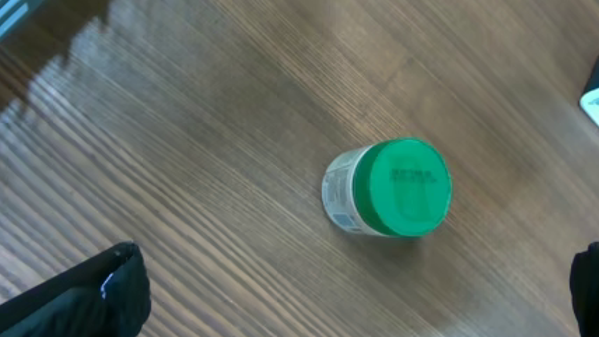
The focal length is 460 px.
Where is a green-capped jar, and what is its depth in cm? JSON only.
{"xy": [386, 181], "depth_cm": 29.7}
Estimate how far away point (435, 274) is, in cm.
39.7
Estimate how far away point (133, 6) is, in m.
0.33
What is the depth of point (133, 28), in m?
0.32
